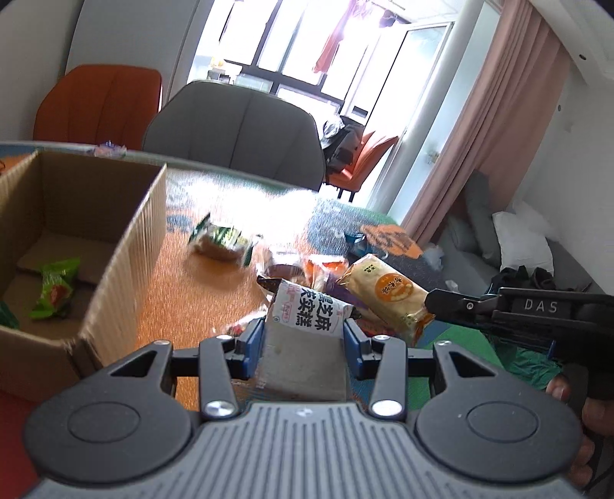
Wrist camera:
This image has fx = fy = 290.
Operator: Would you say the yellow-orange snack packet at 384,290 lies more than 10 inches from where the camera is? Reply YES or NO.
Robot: NO
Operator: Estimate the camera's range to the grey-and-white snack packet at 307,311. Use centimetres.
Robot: Its depth is about 13.7 centimetres.
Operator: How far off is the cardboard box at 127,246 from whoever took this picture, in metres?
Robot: The depth is 0.134 metres.
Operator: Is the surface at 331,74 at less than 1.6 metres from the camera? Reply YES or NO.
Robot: NO
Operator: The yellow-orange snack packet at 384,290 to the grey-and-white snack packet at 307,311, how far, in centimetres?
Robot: My estimate is 9.6 centimetres.
